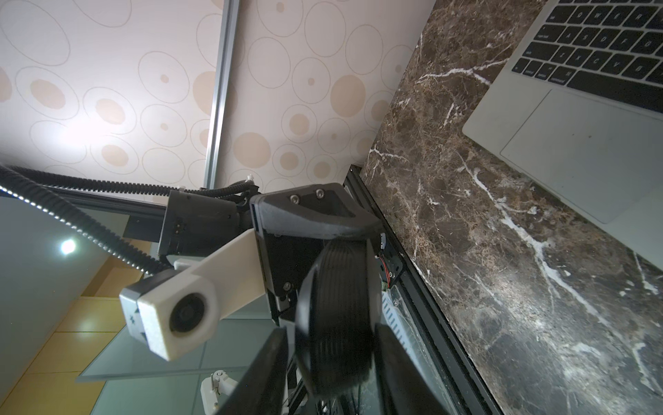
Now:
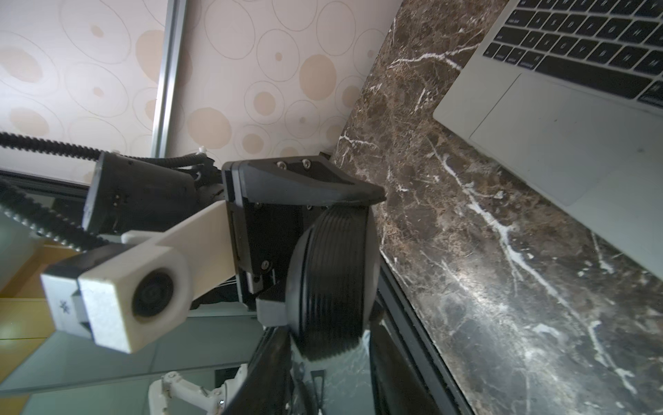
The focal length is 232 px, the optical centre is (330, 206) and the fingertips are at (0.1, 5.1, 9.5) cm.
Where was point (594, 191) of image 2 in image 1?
[633, 211]
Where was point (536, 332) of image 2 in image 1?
[575, 351]
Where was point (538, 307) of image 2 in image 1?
[577, 326]
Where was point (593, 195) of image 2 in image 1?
[632, 215]
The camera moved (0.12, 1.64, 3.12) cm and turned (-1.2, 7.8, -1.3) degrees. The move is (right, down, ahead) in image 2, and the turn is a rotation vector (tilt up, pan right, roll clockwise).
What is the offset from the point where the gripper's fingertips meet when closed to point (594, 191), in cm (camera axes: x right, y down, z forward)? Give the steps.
Match in image 1: (633, 211)
Lens distortion: small
Without the rotation = (633, 211) rotated by (1.2, -7.8, 1.3) degrees = (560, 211)
Shift in x = 560 - 594 = -34 px
Pixels from centre = 560 - 330 = 230 px
Depth = (focal length * move right - pixels from centre * move ahead) / shift = (232 * 0.12 - 230 * 3.12) / (-34) = (27.84 - 717.6) / (-34) = -689.76 / (-34) = 20.3 cm
Right of the camera ~ 23.2 cm
Down from the camera ~ -1.2 cm
From the fingertips = (right, down, depth) - fingertips = (23.2, -1.2, 20.3) - (0.1, 5.1, 9.5) = (23.1, -6.3, 10.8) cm
Is that point where the fingertips would close? no
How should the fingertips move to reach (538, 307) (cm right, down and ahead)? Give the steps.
Match in image 1: (577, 326)
Lens distortion: small
Without the rotation = (577, 326) rotated by (1.2, -7.8, 1.3) degrees = (514, 311)
Shift in x = 514 - 538 = -24 px
Pixels from centre = 514 - 330 = 184 px
Depth = (focal length * move right - pixels from centre * move ahead) / shift = (232 * 0.12 - 184 * 3.12) / (-24) = (27.84 - 574.08) / (-24) = -546.24 / (-24) = 22.8 cm
Right of the camera ~ 20.5 cm
Down from the camera ~ 9.3 cm
From the fingertips = (right, down, depth) - fingertips = (20.5, 9.3, 22.8) - (0.1, 5.1, 9.5) = (20.4, 4.2, 13.3) cm
Is that point where the fingertips would close? no
